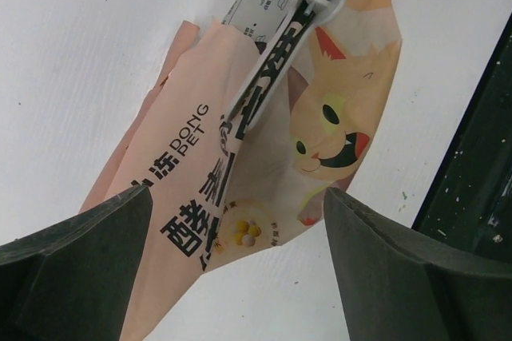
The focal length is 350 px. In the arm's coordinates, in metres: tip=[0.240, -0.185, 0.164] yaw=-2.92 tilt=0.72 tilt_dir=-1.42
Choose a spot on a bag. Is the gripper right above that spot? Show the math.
Bag: pixel (252, 159)
Where the gripper would land: (236, 170)
Gap right in the image ≈ 0.009 m
Gap up in the image ≈ 0.006 m
Image right, in the arm's axes = (cos(yaw), sin(yaw)) = (cos(-2.92), sin(-2.92)) = (-0.976, -0.220)
Image up, in the arm's axes = (-sin(yaw), cos(yaw)) = (0.220, -0.976)
Move = gap right × image right + gap up × image up = 0.009 × (-0.976, -0.220) + 0.006 × (0.220, -0.976) = (-0.007, -0.008) m
Target = tip + move = (0.240, -0.185) + (-0.007, -0.008) = (0.233, -0.193) m
Length of the move = √((-0.007)² + (-0.008)²) = 0.011 m
Lined up (within 0.02 m)? 0.011 < 0.02, so yes
